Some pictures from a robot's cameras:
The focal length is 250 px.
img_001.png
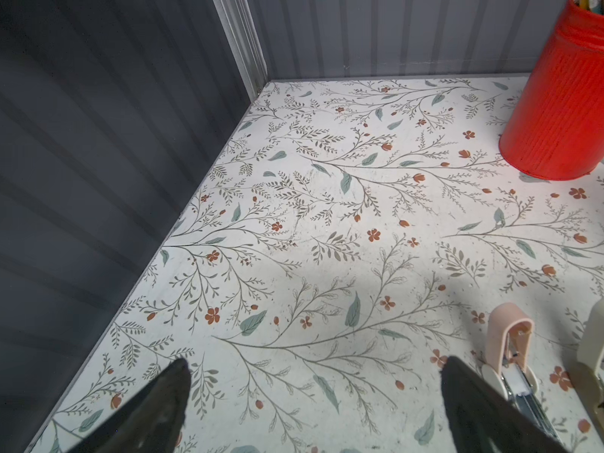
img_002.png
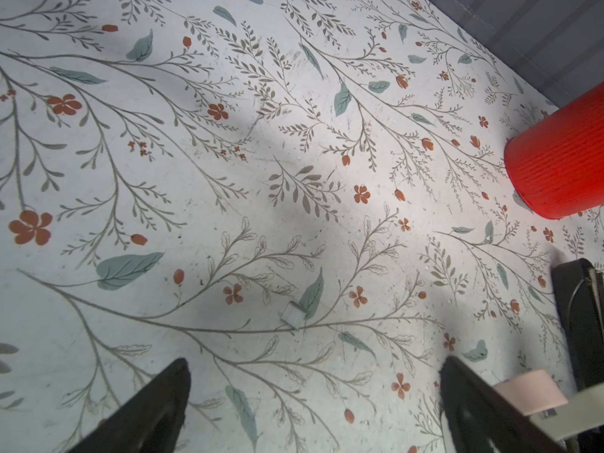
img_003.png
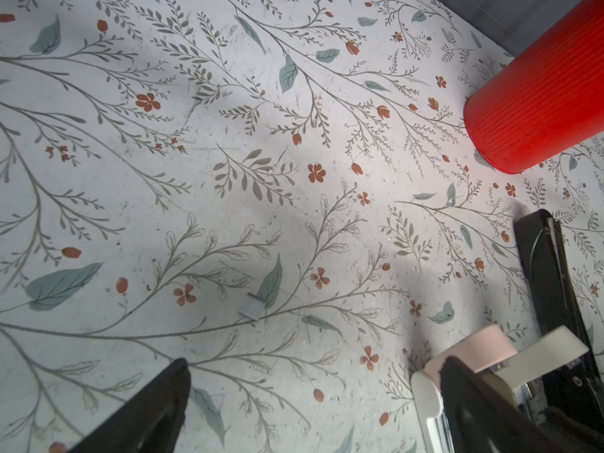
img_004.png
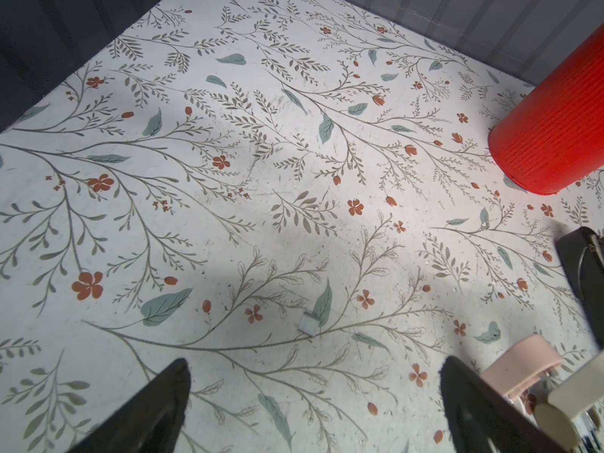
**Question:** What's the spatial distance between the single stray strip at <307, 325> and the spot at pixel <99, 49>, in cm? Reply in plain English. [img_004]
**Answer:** 38.6 cm

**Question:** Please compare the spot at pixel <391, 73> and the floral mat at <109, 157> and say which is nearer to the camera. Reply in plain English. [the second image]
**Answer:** Closer: the floral mat at <109, 157>

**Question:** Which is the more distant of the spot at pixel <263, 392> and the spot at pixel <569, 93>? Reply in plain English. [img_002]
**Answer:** I'd go with the spot at pixel <569, 93>.

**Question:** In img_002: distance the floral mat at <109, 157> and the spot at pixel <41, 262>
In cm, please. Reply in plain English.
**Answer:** Somewhere around 6.5 cm.

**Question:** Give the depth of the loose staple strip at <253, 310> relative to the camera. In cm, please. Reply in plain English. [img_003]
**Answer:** The camera is 16.5 cm from the loose staple strip at <253, 310>.

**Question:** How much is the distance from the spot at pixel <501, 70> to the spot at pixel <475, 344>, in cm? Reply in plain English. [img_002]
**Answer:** I'd say 36.8 cm.

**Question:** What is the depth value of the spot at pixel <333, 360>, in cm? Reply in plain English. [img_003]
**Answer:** 17.0 cm.

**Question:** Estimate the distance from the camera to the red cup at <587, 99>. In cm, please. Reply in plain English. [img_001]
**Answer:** 22.5 cm, roughly.

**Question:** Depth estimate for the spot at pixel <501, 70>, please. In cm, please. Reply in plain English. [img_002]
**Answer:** That's 35.3 cm.

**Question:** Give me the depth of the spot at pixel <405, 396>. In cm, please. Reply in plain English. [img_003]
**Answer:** 17.6 cm, roughly.

